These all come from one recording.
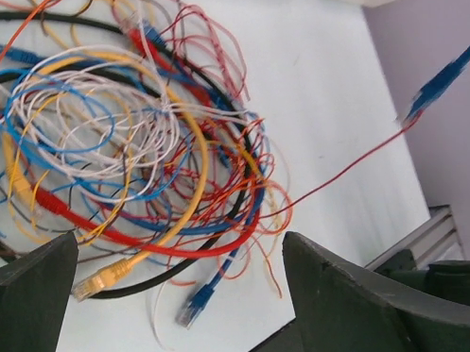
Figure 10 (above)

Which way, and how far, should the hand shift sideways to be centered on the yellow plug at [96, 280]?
Left 6 cm
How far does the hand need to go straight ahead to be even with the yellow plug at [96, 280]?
4 cm
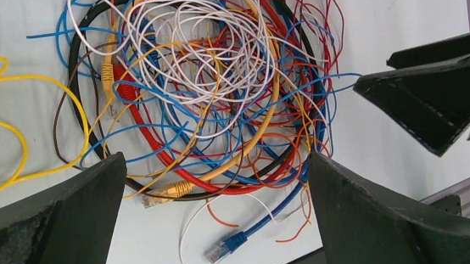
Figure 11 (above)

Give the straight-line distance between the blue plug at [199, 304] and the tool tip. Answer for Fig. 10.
20 cm
